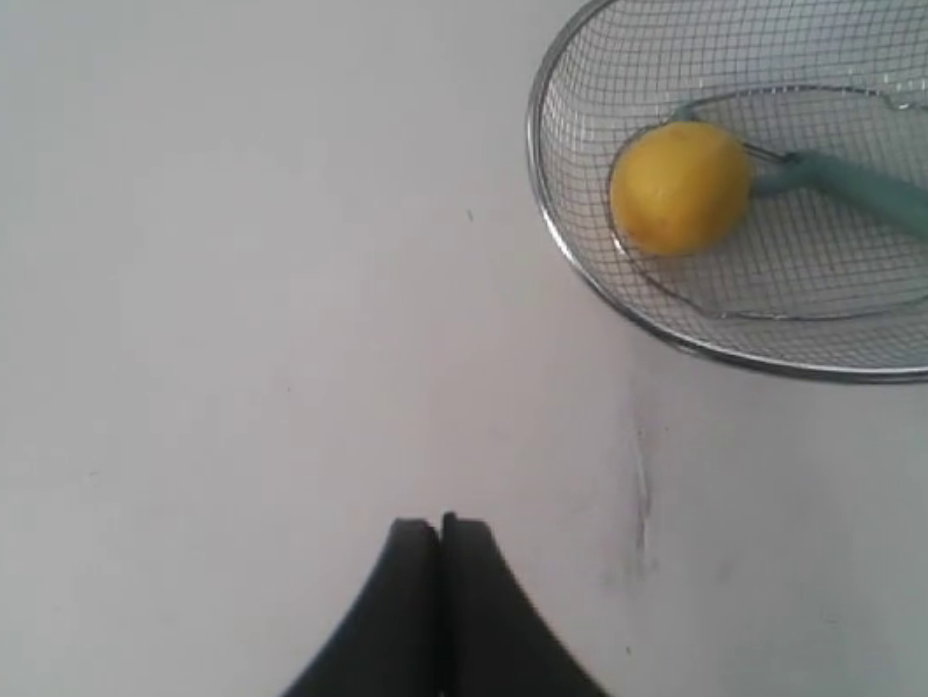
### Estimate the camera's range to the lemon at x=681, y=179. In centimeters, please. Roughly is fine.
Depth: 36 centimeters.

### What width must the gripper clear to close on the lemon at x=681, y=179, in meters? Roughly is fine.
Just about 0.06 meters.

